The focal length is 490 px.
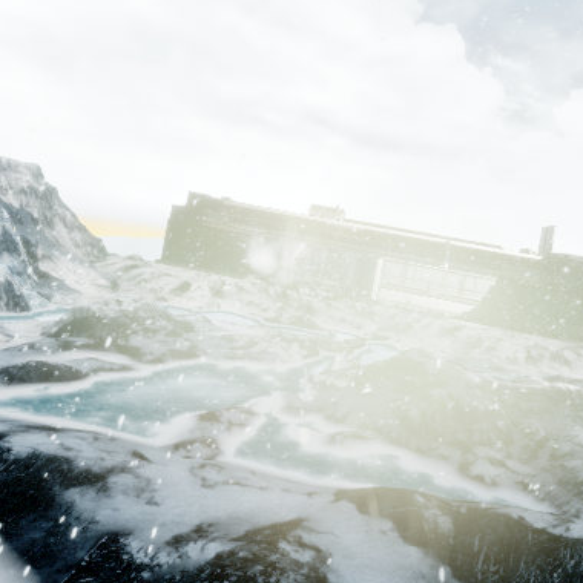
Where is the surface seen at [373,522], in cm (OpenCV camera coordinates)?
(138, 367, 817)

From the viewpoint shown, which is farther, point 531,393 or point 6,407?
point 531,393

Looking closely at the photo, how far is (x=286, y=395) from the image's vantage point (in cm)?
1472

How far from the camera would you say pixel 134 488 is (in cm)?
876

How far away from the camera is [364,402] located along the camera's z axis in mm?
14077

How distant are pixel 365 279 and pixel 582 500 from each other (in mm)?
20865

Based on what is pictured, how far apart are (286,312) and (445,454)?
15407 millimetres

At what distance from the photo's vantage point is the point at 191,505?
8.44 meters

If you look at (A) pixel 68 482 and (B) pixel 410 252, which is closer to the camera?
(A) pixel 68 482

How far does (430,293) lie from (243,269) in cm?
1191

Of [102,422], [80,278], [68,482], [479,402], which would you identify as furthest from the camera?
[80,278]

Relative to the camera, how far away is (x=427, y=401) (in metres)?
13.2

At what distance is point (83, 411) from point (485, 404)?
9.95m

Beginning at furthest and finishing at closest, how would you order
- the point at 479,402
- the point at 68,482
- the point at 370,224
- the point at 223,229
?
the point at 370,224 > the point at 223,229 > the point at 479,402 > the point at 68,482

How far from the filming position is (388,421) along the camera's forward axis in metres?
13.0

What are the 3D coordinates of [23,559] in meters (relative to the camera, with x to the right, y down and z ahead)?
(-3.36, 3.41, 7.42)

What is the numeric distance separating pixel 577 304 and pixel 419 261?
9.56m

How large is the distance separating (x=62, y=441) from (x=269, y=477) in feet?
12.4

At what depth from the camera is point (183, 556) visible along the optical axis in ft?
23.2

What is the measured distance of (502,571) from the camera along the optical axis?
6941 mm

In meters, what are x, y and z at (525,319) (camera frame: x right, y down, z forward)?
(13.92, 1.73, 27.61)

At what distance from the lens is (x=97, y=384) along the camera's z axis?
14.3 meters

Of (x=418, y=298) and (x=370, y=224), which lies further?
(x=370, y=224)
